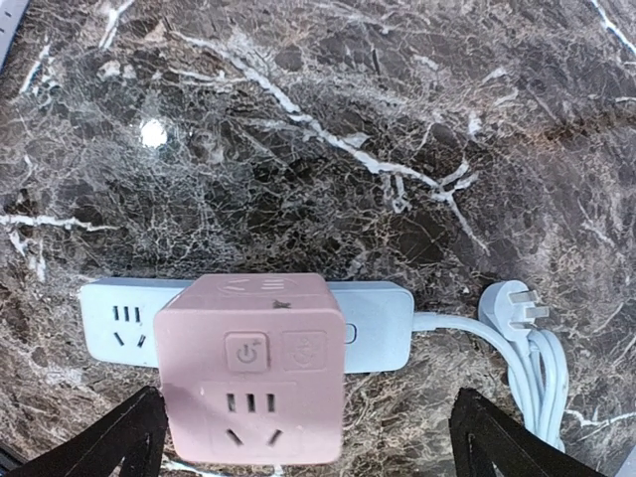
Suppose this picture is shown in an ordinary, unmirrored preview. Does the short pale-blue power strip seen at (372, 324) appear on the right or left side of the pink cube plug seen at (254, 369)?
Right.
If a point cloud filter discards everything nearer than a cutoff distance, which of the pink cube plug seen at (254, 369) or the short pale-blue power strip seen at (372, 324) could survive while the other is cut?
The short pale-blue power strip.
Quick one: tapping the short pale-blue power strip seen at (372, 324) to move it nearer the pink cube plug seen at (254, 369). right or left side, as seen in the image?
Right.
